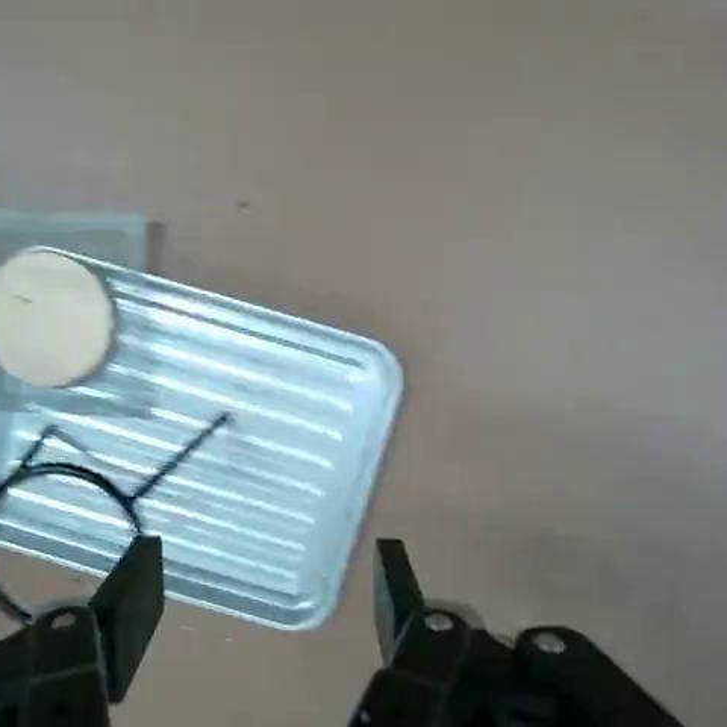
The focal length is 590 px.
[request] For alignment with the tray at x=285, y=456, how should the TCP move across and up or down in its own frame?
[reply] 0.5 centimetres left, 3.2 centimetres down
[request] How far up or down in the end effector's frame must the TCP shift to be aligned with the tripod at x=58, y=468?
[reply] 4.2 centimetres down
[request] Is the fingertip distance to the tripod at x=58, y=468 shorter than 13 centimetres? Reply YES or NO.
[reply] NO
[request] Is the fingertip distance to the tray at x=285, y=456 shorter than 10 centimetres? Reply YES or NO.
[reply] NO
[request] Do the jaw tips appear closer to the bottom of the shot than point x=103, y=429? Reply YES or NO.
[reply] YES
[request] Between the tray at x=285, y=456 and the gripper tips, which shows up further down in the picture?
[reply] the gripper tips
